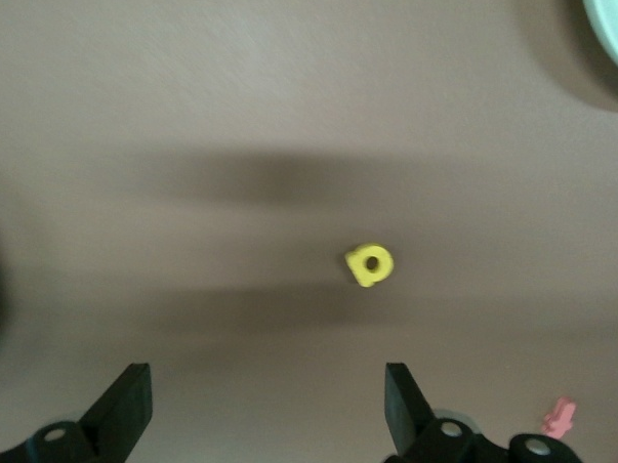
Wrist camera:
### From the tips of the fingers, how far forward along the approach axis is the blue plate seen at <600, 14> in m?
0.061

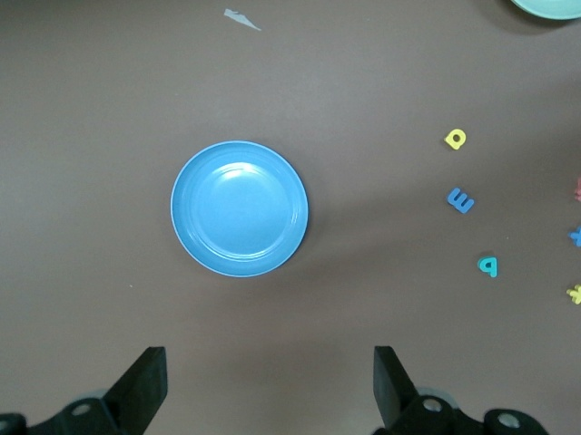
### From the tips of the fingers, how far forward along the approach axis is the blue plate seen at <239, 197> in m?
0.360

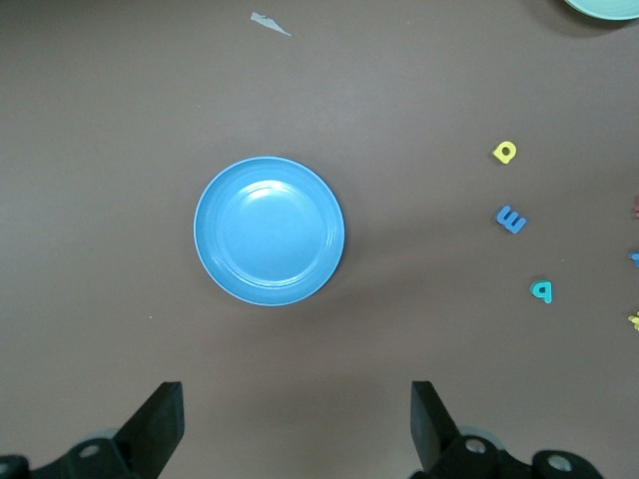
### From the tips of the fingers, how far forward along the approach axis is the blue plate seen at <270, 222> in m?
0.362

